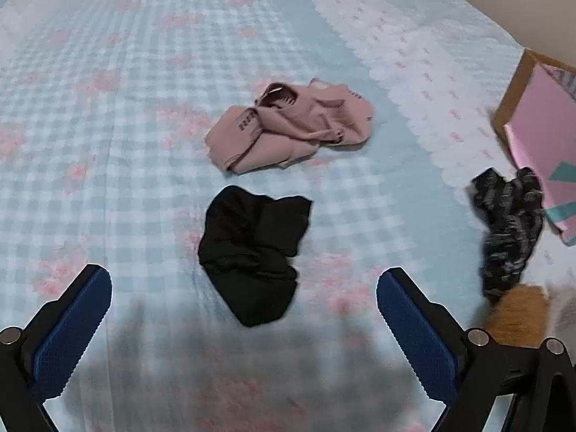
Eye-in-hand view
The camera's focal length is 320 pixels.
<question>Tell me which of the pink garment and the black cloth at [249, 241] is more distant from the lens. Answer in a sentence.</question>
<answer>The pink garment is farther.</answer>
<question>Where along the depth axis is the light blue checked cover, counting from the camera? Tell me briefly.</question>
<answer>Somewhere near 22.2 centimetres.</answer>
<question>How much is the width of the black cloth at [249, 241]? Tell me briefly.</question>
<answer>Probably around 4.6 centimetres.</answer>
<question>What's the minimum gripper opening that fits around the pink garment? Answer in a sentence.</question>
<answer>My estimate is 5.8 centimetres.</answer>
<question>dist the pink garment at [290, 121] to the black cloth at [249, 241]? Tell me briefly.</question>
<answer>Somewhere around 9.8 centimetres.</answer>
